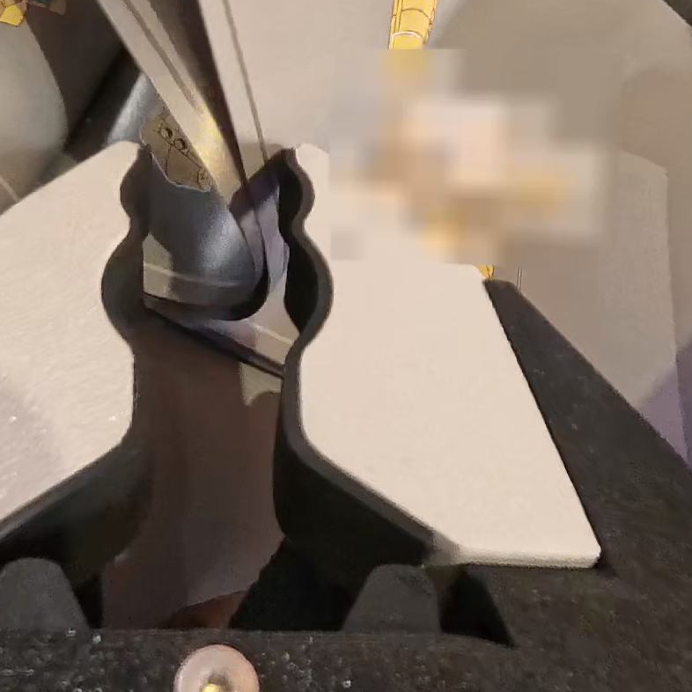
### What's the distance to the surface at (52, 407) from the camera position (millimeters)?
about 74 mm

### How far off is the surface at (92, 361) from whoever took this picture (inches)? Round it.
about 3 in

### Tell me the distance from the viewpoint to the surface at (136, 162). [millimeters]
about 111 mm

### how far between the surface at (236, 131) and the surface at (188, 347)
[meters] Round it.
about 0.06 m

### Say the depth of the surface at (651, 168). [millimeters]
about 272 mm

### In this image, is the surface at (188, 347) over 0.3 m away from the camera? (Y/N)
N

